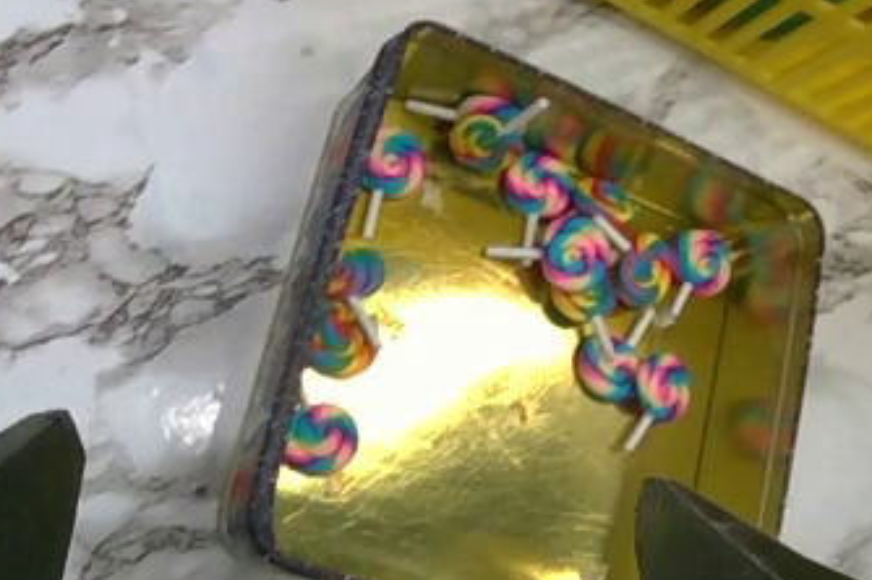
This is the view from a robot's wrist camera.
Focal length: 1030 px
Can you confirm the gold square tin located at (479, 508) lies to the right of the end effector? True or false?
True
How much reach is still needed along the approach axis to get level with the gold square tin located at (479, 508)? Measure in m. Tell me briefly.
About 0.110m, forward only.
